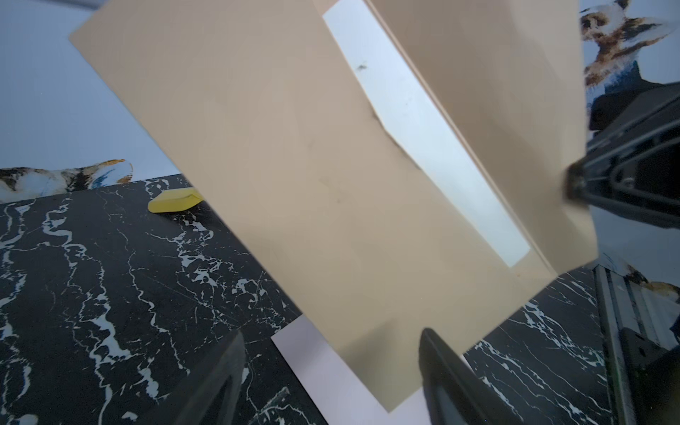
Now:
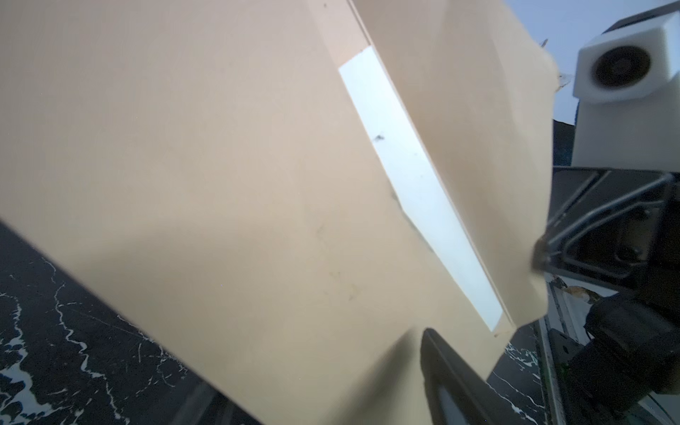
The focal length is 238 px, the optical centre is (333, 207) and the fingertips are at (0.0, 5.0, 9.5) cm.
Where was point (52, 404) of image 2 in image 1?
[130, 350]
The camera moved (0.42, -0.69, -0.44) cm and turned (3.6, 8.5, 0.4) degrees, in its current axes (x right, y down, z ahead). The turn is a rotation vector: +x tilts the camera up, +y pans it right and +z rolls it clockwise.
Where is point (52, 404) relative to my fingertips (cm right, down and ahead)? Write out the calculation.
Match in image 1: (130, 350)
Lens distortion: small
Without the rotation = (130, 350) rotated by (-3.6, -8.5, -0.4) degrees = (49, 399)
Parallax in y = 399 - 404 = -5 px, too small to triangulate
Depth: about 18.9 cm
Right of the camera: about -22.3 cm
Down from the camera: about 14.8 cm
From the fingertips = (right, down, depth) - fingertips = (-22.3, 14.8, 18.9) - (0.0, 5.0, 9.5) = (-22.3, 9.8, 9.4) cm
Between the fingers? no
